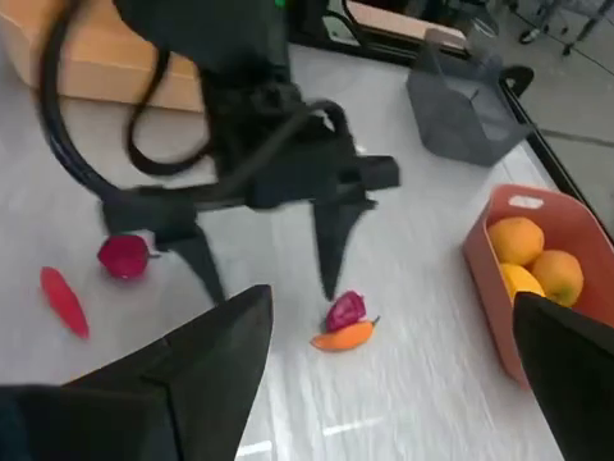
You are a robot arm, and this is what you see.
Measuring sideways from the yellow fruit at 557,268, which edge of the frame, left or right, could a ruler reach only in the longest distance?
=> left
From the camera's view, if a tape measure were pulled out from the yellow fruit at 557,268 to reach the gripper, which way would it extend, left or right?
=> left
